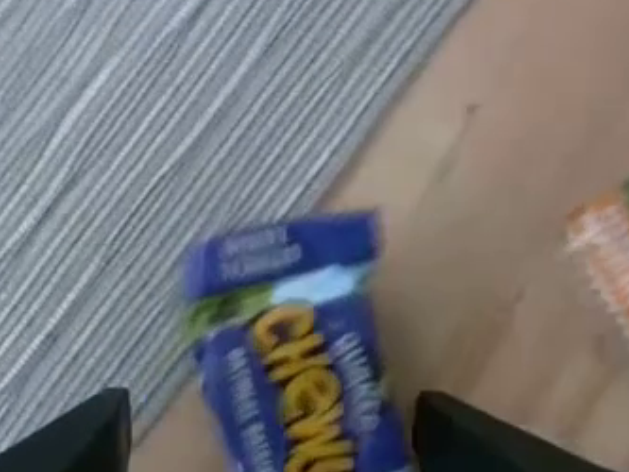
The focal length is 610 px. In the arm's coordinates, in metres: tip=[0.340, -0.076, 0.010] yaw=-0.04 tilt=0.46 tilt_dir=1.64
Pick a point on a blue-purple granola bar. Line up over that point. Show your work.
Blue-purple granola bar: pixel (291, 416)
Going straight down, the gripper lands at: (284, 423)
Offset right in the picture ≈ 0.001 m
Offset up in the picture ≈ 0.002 m
Picture right, in the arm's axes = (cos(yaw), sin(yaw)) = (cos(-0.04), sin(-0.04)) = (0.999, -0.040)
Picture up, in the arm's axes = (-sin(yaw), cos(yaw)) = (0.040, 0.999)
Move = offset right × picture right + offset up × picture up = 0.001 × (0.999, -0.040) + 0.002 × (0.040, 0.999) = (0.001, 0.002) m
New position = tip + move = (0.340, -0.076) + (0.001, 0.002) = (0.341, -0.074) m
Length of the move = √(0.001² + 0.002²) = 0.002 m
Lined up to begin with (within 0.02 m)? 0.002 < 0.02, so yes
